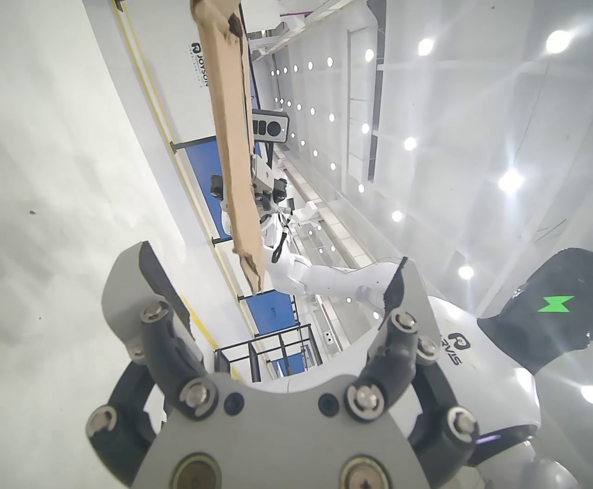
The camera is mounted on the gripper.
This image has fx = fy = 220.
Is pixel x=65, y=90 nearer to the camera than pixel x=419, y=62, or the other way round? Tell me briefly. Closer: pixel x=65, y=90
Is pixel x=512, y=207 nearer to the camera than pixel x=419, y=222, or the other way round? Tell me briefly. Closer: pixel x=512, y=207
Is pixel x=302, y=153 nearer to the camera than pixel x=163, y=149, or the other way round? Tell me briefly. Closer: pixel x=163, y=149
Give me the range from the camera to pixel x=246, y=294. Round it. Tell me briefly. Somewhere near 15 feet.
Compute the norm of the vector from pixel x=163, y=149 to pixel x=512, y=207. Round it. Tell me briefly. Looks like 15 feet.
